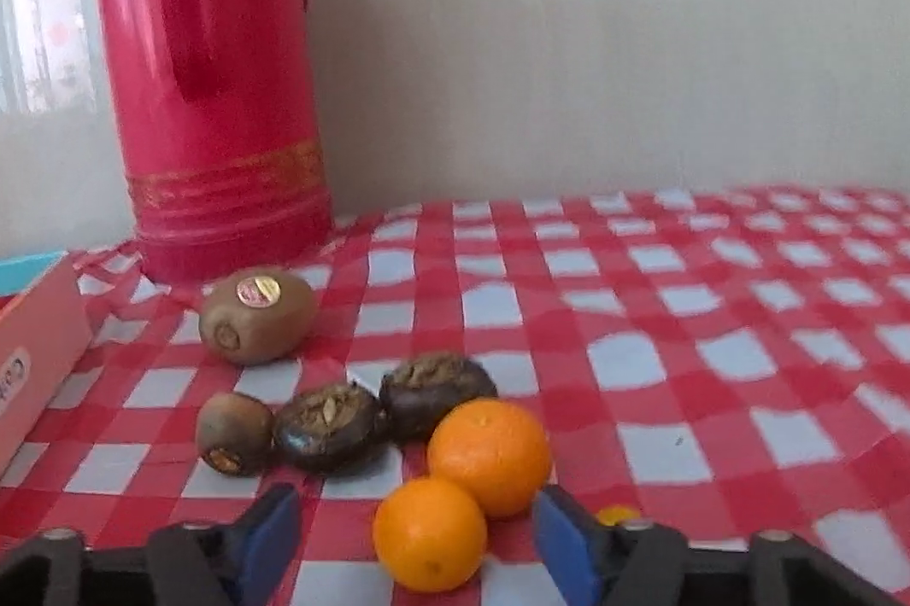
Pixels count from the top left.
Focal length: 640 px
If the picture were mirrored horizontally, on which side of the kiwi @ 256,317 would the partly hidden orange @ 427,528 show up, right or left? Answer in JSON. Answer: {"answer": "left"}
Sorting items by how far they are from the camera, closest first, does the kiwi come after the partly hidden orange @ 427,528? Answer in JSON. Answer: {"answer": "yes"}
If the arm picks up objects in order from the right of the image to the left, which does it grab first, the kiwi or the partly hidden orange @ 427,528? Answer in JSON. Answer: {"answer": "the partly hidden orange"}
